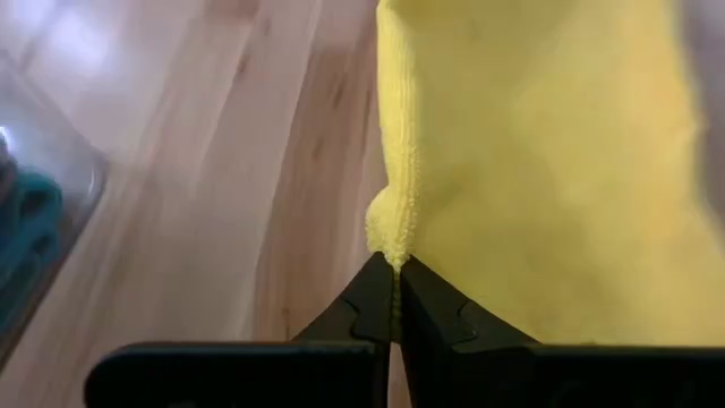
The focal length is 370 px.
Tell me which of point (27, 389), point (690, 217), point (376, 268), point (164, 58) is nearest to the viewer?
point (376, 268)

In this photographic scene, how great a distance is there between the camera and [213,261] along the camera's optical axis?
0.184 m

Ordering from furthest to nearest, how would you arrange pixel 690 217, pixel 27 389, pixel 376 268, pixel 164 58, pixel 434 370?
pixel 164 58, pixel 690 217, pixel 27 389, pixel 376 268, pixel 434 370

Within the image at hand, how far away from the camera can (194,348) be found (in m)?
0.034

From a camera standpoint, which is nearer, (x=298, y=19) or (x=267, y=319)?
(x=267, y=319)

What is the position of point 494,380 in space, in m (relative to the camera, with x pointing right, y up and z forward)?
(0.016, -0.021, 0.044)

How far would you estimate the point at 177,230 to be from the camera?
19.1 centimetres

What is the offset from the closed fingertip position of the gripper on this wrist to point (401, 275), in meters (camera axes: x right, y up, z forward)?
(-0.001, 0.003, -0.022)

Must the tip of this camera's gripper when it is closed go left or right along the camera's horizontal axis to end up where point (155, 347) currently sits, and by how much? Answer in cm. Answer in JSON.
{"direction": "left", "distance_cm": 3.0}

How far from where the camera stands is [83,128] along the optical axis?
21.7cm

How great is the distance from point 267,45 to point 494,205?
179mm

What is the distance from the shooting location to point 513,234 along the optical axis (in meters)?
0.186

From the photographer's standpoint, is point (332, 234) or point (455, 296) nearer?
point (455, 296)

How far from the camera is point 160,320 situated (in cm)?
17.2

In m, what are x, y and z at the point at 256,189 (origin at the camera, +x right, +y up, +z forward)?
(-0.059, 0.010, 0.201)

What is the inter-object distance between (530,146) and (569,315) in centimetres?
9.1

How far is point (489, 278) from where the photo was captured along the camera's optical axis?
0.176 m

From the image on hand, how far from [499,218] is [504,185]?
1.9 cm

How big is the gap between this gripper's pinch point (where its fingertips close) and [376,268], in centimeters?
2.1

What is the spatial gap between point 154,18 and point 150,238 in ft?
0.550

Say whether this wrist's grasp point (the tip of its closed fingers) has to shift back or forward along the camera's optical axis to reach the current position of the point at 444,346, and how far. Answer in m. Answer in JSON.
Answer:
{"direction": "back", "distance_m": 0.050}

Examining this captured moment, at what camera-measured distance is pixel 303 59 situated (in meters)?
0.240

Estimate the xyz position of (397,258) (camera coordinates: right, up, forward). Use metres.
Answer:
(0.008, -0.014, 0.097)

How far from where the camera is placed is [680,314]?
0.558 feet

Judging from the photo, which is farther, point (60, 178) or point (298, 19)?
point (298, 19)

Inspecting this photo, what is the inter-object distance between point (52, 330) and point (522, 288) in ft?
0.732

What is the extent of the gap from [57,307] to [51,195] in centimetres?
5.5
